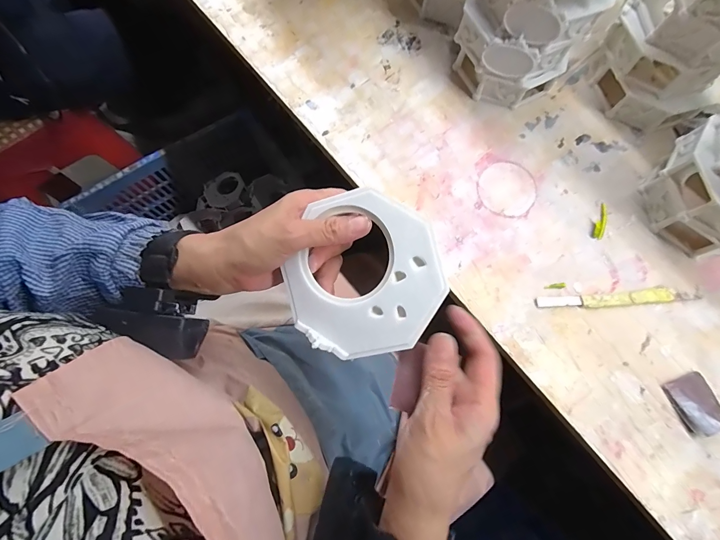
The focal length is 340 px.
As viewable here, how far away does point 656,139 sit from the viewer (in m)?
0.38

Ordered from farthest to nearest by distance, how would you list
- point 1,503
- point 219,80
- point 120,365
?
point 219,80
point 120,365
point 1,503

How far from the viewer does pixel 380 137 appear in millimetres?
383

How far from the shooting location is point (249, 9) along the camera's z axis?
0.42m

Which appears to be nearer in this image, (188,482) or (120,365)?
(188,482)

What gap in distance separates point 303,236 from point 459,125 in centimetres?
25.9

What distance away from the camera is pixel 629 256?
351 mm

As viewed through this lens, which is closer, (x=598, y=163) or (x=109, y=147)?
(x=598, y=163)

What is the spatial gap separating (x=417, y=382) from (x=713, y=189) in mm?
315

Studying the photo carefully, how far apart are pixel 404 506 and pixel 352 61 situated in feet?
1.47

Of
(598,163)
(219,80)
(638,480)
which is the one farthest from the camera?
(219,80)

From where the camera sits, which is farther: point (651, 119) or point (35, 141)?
point (35, 141)

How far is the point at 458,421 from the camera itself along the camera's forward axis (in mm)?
223

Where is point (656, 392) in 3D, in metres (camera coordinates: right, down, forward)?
(0.280, 0.115, 0.318)

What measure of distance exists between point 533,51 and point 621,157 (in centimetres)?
15.9

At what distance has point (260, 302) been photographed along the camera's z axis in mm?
433

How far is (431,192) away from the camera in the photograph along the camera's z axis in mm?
369

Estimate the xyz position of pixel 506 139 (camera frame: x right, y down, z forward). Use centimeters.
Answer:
(16.5, -14.8, 38.1)

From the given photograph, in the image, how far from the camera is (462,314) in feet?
0.87

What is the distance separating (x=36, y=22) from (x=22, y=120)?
0.21 meters

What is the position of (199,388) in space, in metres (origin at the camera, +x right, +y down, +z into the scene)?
(-0.107, 0.079, 0.225)

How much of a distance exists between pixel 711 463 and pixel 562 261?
0.716 ft

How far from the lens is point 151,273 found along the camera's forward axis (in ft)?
0.80
